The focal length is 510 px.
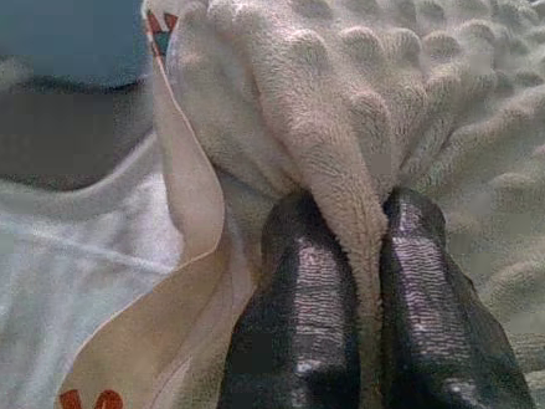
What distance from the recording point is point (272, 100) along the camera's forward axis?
9.4 centimetres

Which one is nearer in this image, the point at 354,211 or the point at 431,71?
the point at 354,211

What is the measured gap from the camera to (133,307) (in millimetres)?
108

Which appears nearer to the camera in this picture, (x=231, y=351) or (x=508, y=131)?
(x=231, y=351)

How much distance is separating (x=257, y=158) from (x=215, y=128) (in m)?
0.01

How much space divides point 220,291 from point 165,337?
1.4 cm

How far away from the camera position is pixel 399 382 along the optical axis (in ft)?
0.20

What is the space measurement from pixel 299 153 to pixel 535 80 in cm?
8.3

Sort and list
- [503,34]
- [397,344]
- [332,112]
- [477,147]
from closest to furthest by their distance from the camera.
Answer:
1. [397,344]
2. [332,112]
3. [477,147]
4. [503,34]

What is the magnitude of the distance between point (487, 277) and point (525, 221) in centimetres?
1.9

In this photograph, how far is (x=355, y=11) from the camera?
0.399ft

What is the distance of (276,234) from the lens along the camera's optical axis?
0.08 m

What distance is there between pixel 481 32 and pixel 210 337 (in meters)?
0.10

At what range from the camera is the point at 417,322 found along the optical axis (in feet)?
0.20

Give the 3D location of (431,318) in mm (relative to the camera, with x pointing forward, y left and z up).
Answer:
(61, -20, -14)

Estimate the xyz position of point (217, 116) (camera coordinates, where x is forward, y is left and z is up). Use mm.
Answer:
(110, 12, 19)

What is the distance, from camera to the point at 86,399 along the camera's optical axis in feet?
0.33

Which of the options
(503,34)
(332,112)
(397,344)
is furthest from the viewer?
(503,34)

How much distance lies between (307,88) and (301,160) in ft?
0.05

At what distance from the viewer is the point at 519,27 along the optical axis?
5.91 inches

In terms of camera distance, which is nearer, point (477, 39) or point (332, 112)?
point (332, 112)

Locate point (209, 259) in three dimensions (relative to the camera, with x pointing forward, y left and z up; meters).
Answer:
(0.107, 0.013, -0.011)

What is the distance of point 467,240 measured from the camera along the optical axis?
0.10 metres
